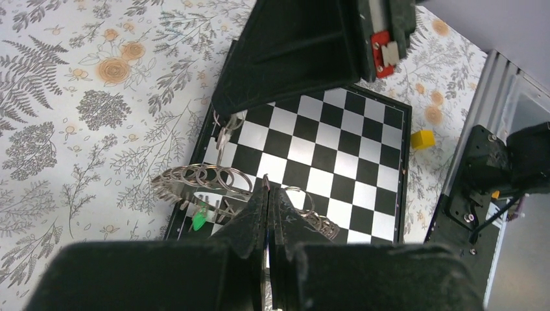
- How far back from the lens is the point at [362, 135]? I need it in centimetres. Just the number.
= 43.1
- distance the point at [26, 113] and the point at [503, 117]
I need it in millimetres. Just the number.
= 794
